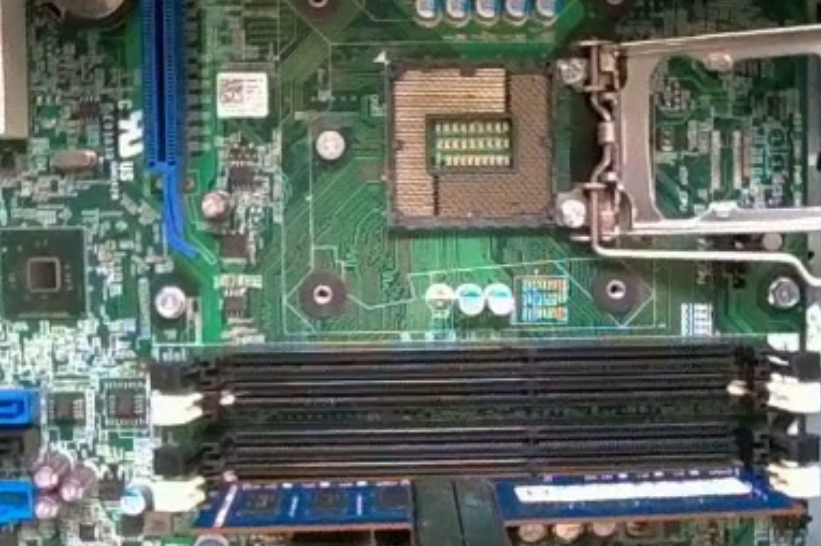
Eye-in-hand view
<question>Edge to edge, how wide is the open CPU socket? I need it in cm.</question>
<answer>It measures about 4.1 centimetres.</answer>
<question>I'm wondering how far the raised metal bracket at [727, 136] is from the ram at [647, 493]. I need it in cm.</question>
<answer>Close to 9.2 centimetres.</answer>
